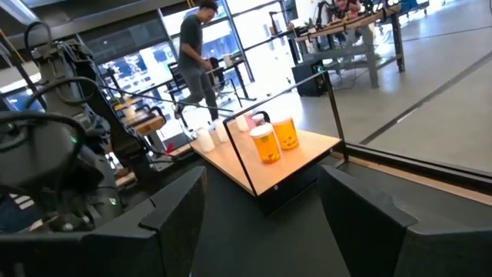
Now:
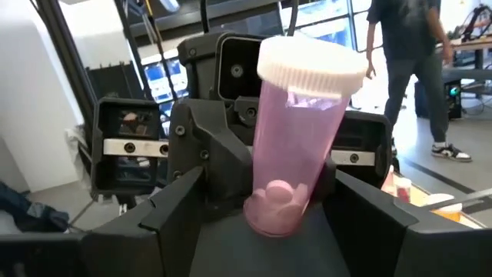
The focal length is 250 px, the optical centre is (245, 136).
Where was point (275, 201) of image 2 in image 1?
moved
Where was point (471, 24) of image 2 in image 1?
[319, 16]
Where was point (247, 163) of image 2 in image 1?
moved
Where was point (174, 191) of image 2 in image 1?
on the gripper
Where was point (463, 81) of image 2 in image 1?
[324, 61]
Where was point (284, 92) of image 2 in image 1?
moved
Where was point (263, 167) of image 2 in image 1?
moved
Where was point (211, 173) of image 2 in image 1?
moved
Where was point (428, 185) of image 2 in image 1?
hidden
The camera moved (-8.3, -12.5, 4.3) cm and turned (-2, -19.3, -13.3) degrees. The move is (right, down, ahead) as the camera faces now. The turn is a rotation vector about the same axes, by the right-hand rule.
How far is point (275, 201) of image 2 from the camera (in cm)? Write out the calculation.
Match in image 1: it moved, so can't triangulate
Depth by eye ≈ 7.9 cm
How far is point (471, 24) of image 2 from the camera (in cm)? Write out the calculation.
Match in image 1: (319, 16)
Lens distortion: small
Corrected for the turn = (319, 16) rotated by (2, 19.3, 13.3) degrees = (463, 15)
Disparity in y = 15 − 24 = -9 px, too small to triangulate
Depth by eye ≈ 275.1 cm
